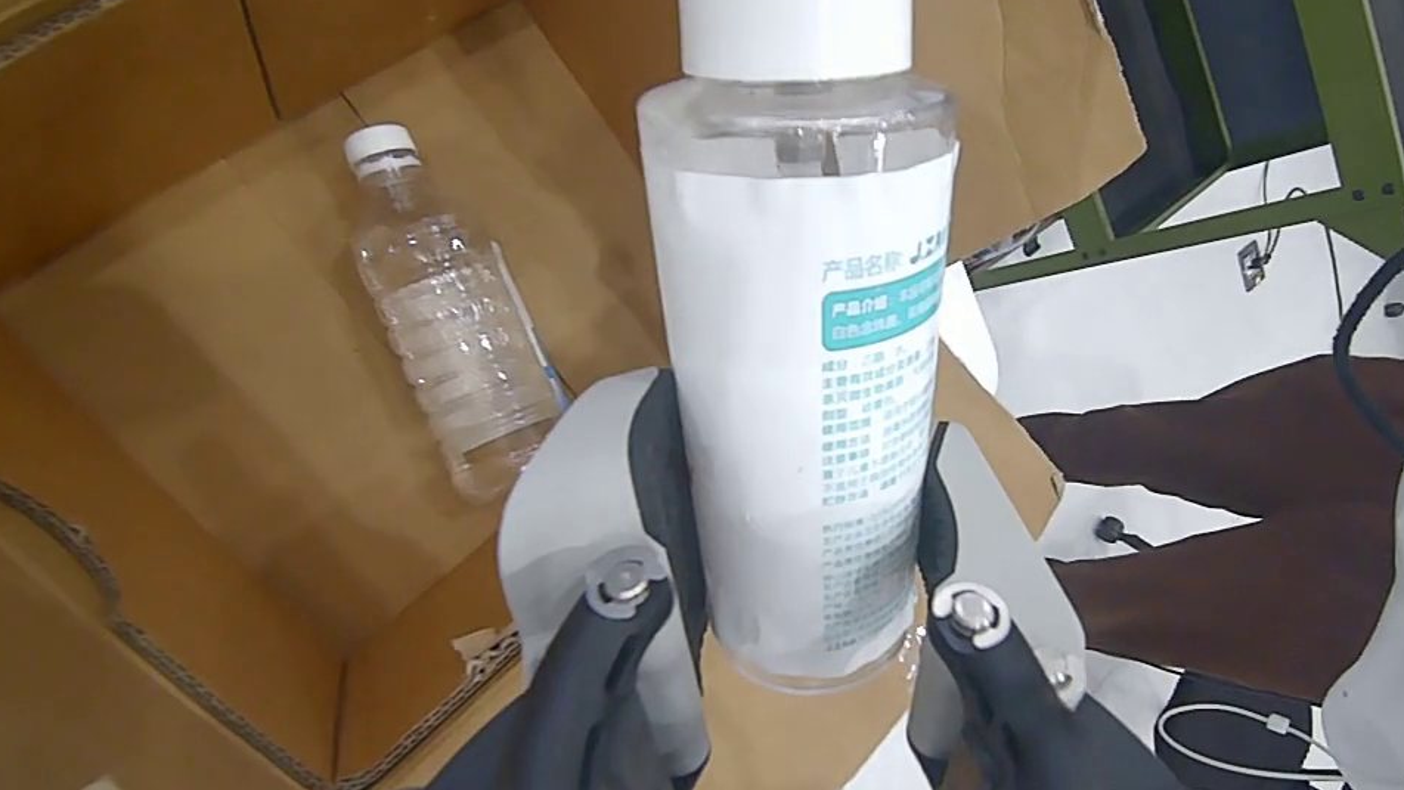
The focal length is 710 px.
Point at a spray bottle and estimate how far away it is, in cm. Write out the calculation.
Location: (805, 322)
Opposite edges: (644, 173), (954, 173)
Span in the image = 954 - 644 = 310 px
Actual span ≈ 3.7 cm
Depth = focal length * actual span / span in the image = 710 * 3.7 / 310 = 8.5 cm
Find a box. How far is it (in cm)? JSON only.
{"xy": [108, 25], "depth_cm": 19.1}
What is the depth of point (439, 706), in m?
0.233
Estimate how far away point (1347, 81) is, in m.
0.618
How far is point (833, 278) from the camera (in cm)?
8.3
